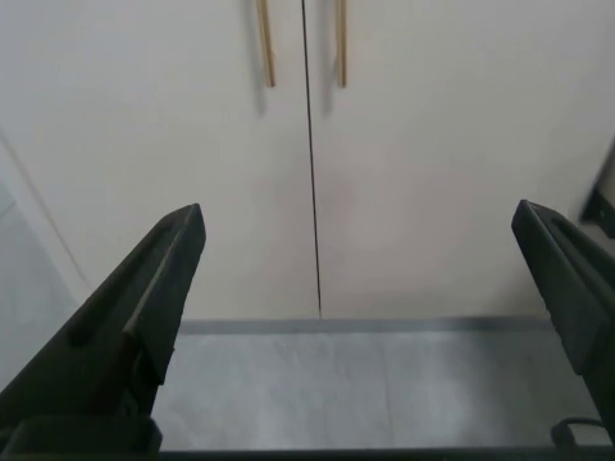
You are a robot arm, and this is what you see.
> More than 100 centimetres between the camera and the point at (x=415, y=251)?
no
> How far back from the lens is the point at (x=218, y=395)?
about 79.1 centimetres
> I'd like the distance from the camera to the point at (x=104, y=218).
about 63.7 centimetres
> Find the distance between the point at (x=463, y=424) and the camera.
about 71.6 centimetres
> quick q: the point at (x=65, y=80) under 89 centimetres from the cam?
yes
